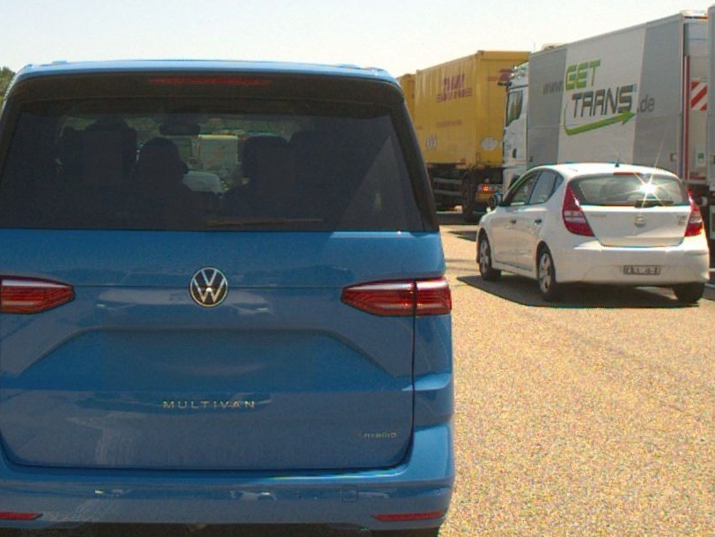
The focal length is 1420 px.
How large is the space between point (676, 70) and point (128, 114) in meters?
18.6

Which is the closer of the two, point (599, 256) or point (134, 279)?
point (134, 279)

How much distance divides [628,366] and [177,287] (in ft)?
22.7

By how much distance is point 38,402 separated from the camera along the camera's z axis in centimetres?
474

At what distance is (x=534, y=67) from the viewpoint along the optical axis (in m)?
29.7

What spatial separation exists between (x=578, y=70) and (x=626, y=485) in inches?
805

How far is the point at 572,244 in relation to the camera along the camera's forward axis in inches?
620

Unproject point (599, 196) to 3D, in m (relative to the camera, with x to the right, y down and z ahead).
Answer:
(2.58, -0.76, 15.76)

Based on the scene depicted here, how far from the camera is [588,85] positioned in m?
26.5

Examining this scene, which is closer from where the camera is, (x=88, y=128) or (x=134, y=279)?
(x=134, y=279)

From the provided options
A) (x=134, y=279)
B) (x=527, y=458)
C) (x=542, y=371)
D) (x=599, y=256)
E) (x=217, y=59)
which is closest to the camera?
(x=134, y=279)

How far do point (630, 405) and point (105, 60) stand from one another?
4992mm

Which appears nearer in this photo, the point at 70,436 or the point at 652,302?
the point at 70,436

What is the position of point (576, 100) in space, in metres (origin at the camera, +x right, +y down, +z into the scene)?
(4.02, -2.98, 26.92)

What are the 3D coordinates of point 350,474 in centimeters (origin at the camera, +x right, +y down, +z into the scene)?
(-3, 66, 488)

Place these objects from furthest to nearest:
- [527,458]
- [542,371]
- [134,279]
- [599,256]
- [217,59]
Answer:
1. [599,256]
2. [542,371]
3. [527,458]
4. [217,59]
5. [134,279]

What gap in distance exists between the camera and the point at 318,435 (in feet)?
16.0

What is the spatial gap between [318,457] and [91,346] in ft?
2.77

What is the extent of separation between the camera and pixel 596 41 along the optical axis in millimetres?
25974

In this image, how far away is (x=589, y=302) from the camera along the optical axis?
16.0m

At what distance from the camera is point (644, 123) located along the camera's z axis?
23.8 m

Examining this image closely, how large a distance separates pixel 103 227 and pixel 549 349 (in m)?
7.69

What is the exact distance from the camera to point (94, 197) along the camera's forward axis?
4818 millimetres
